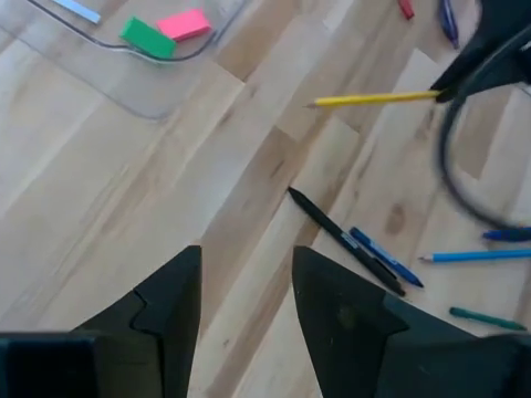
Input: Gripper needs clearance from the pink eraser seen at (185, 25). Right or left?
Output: right
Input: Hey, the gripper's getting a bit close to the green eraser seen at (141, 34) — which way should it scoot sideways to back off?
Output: right
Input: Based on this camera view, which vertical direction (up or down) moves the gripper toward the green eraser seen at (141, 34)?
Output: up
